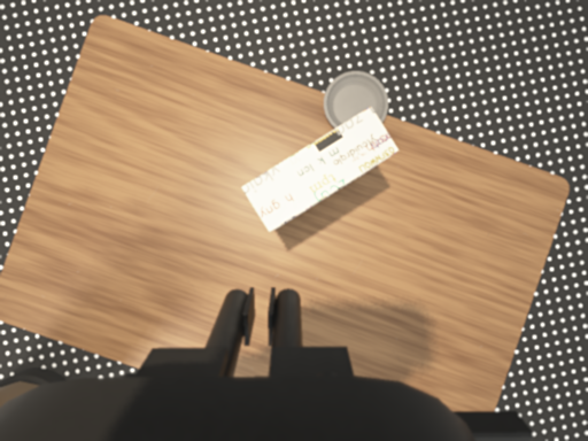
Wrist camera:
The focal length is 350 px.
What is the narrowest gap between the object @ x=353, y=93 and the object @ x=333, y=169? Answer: About 13 millimeters.
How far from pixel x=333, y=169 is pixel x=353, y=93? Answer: About 173 millimeters.
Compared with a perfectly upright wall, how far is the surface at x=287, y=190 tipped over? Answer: About 90°.
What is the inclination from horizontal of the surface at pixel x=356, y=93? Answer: About 0°.
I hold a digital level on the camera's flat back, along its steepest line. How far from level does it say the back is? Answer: About 1°.
